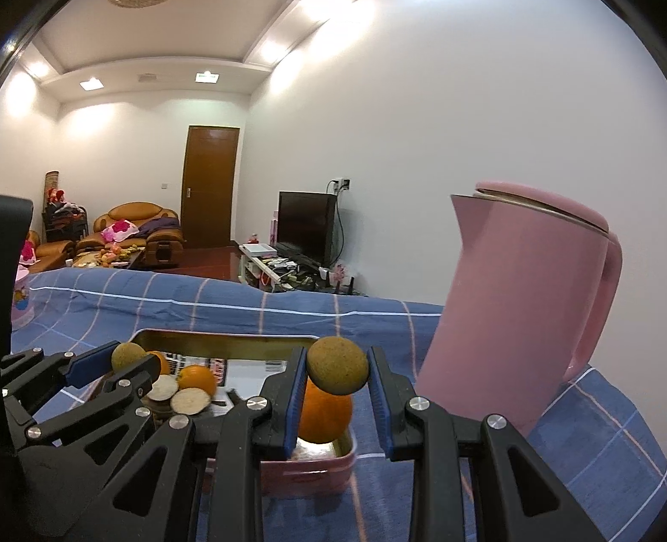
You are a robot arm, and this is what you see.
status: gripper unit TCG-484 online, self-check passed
Estimate how far from the lens the tall pink kettle seen at (523, 299) is. [centimetres] No need to be exact.
Answer: 13
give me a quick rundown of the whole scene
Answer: A black gripper with blue-lined fingertips holds a small round brownish fruit over a tray with oranges and other items, on a blue checked cloth. A pink pitcher stands to the right. Behind is a living room with brown armchairs, a TV and a wooden door.
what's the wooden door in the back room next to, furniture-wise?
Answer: It's next to a brown leather-look armchair.
Report the depth value at point (369, 303). [centimetres] No need to be exact.
Answer: 32
depth of point (440, 328)
[centimetres] No need to be exact.
Answer: 22
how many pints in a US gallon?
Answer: There are 8 US pints in a US gallon.
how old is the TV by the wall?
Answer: Can't tell from a photo.
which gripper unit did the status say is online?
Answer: The status said unit TCG-484 is online.
